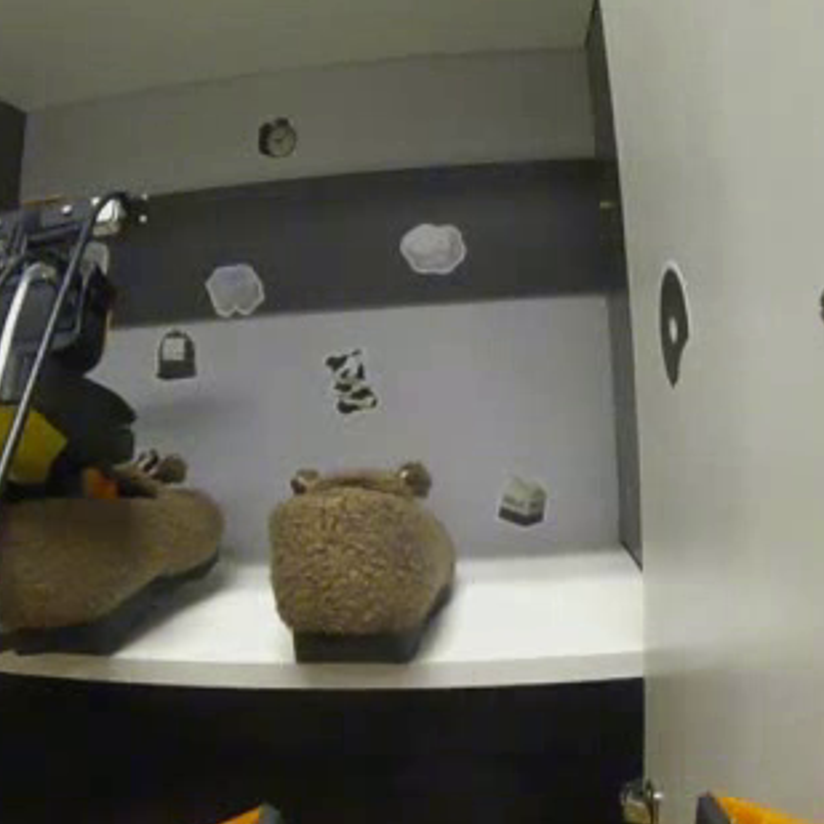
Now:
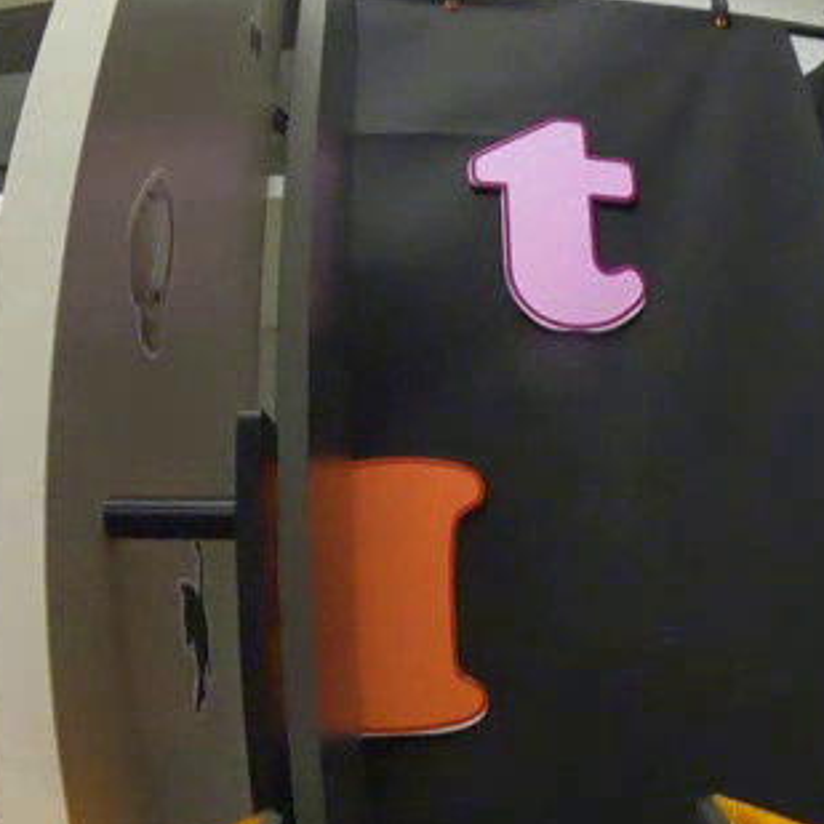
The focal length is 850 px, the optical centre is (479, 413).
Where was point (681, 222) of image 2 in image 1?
out of view
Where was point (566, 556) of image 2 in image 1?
hidden
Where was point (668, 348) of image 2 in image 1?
out of view
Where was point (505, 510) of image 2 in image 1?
hidden
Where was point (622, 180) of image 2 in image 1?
out of view
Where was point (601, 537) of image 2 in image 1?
out of view
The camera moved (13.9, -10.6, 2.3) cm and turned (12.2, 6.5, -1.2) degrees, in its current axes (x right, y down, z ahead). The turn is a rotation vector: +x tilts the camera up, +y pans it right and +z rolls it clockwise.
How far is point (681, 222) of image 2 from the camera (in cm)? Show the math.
In image 1: out of view, so can't triangulate
Depth by eye ≈ 83.9 cm
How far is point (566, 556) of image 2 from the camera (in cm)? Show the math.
In image 1: hidden, so can't triangulate
Depth by eye ≈ 76.2 cm
